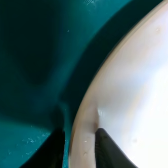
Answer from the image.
Lateral offset, tool tip to the tray at pixel (134, 92)?
=> Right: 3.3 cm.
What's the along-axis gap between the gripper tips and the tray at pixel (134, 92)?
=> 1.2 cm.
